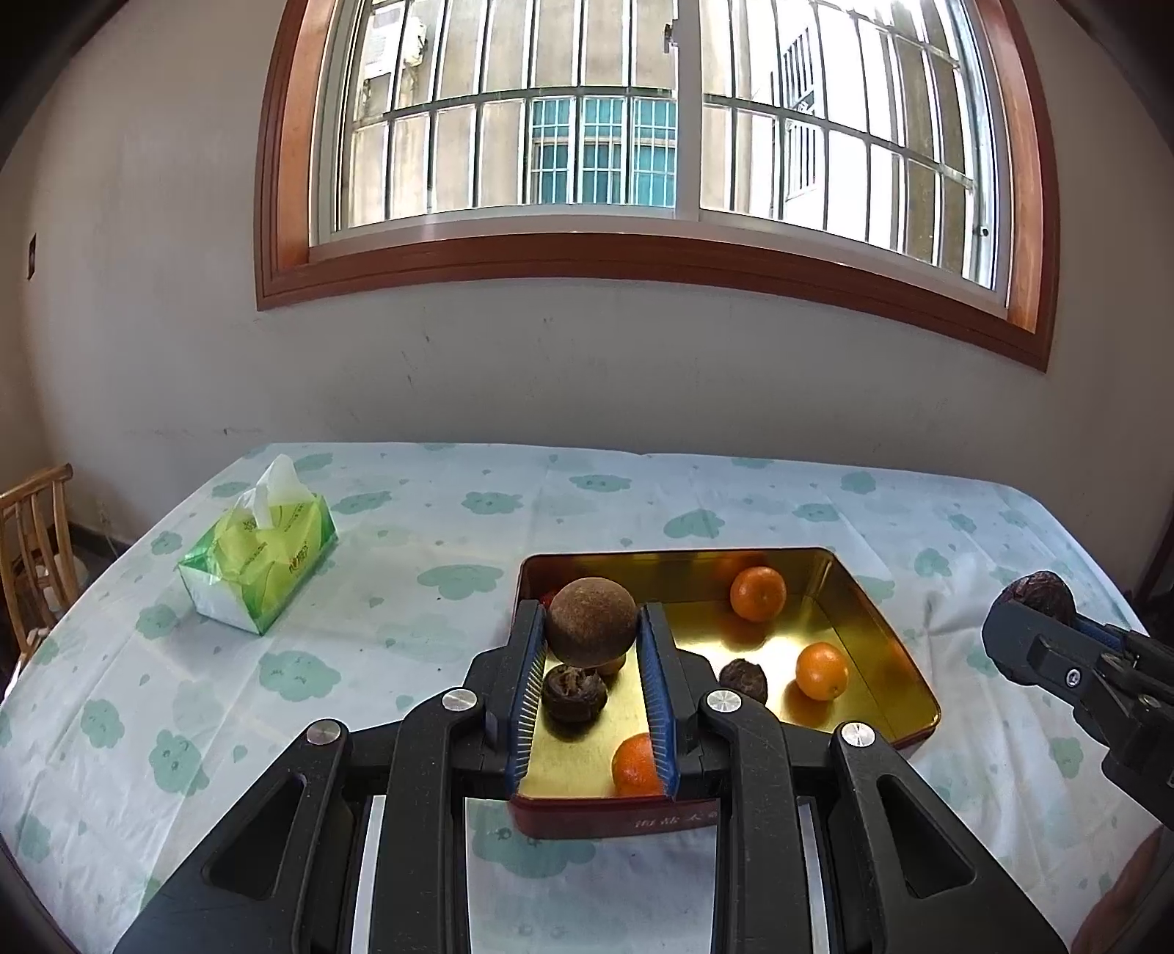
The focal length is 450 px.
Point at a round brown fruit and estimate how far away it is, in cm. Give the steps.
Pixel: (593, 610)
Edges: (591, 577), (591, 668)
Span in the image = 668 - 577 = 91 px
Real span ≈ 2.4 cm
Depth = focal length * real span / span in the image = 450 * 2.4 / 91 = 11.9 cm
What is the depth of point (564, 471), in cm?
53.0
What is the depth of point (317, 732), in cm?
6.4
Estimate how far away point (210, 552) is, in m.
0.259
